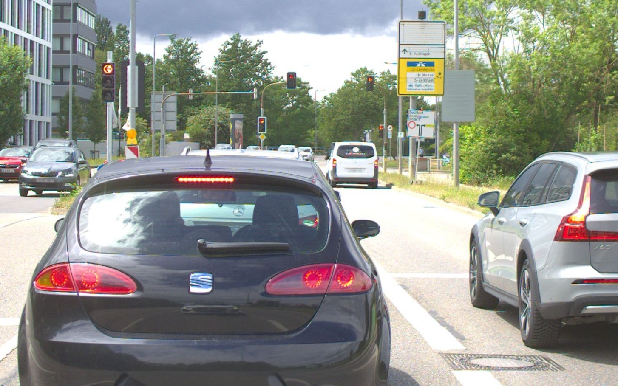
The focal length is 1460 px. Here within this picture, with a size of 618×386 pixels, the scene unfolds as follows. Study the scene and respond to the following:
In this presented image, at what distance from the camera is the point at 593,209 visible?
406 inches

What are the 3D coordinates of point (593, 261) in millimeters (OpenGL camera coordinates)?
(1964, -471, -10135)

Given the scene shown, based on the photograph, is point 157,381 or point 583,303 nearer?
point 157,381

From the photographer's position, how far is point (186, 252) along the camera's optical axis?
269 inches

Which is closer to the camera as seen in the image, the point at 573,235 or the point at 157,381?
the point at 157,381

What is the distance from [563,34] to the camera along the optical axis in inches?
3121

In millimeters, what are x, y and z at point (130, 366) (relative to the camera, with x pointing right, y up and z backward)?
(-775, -750, -6323)

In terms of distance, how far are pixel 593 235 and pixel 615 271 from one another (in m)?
0.30

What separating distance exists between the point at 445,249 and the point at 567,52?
5841 centimetres

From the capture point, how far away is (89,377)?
6.32m

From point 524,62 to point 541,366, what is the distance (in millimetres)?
70175

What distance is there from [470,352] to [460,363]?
47 centimetres

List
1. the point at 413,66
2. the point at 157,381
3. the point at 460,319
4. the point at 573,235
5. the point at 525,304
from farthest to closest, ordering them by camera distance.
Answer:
1. the point at 413,66
2. the point at 460,319
3. the point at 525,304
4. the point at 573,235
5. the point at 157,381

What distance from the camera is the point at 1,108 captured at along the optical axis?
6116 centimetres

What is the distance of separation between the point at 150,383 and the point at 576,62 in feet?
246

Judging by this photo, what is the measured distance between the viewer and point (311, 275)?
6.38 m

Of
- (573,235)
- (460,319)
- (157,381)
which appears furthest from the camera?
(460,319)

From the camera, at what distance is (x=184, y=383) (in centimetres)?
632

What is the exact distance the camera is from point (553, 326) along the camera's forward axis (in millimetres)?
10590

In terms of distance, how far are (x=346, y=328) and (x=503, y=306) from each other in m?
7.58

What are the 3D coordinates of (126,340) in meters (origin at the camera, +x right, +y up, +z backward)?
(-0.79, -0.63, -6.27)

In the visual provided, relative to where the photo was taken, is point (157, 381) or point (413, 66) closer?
point (157, 381)

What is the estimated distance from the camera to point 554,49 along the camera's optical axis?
80.0 metres
